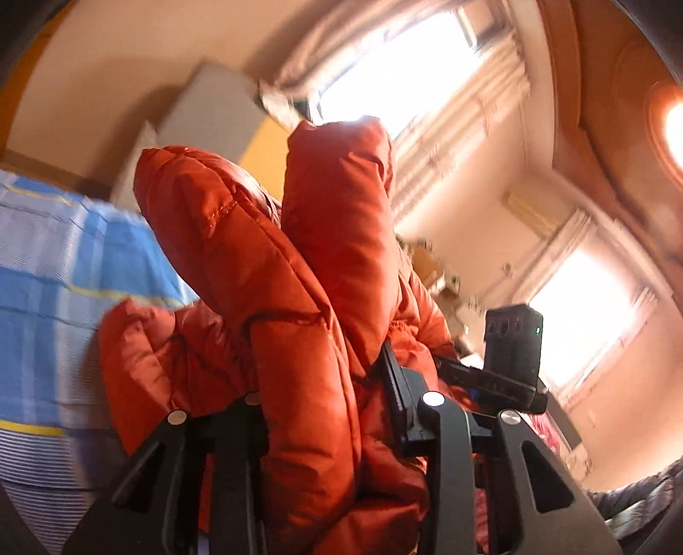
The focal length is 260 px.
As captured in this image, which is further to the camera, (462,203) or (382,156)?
(462,203)

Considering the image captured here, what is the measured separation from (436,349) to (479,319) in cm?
287.6

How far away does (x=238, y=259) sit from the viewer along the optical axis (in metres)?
0.077

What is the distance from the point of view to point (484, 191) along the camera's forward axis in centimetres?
247.7

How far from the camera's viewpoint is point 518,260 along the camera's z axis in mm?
2511

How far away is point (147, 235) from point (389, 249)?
0.374 m

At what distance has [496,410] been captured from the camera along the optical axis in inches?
7.75

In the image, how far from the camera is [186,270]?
8.7 cm

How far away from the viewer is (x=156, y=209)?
0.082 metres

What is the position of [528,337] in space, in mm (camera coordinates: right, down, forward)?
(186, 50, 210)

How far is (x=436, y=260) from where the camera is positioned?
2416 millimetres

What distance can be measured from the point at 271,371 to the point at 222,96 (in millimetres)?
1060

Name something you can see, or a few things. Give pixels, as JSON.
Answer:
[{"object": "window", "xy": [409, 77]}]

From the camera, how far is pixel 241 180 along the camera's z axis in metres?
0.089

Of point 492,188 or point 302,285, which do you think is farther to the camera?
point 492,188

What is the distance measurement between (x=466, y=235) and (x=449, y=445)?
329.1 cm

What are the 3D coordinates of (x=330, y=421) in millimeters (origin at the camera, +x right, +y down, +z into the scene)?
(-3, 36, 65)

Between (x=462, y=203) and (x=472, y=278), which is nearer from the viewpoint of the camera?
(x=462, y=203)
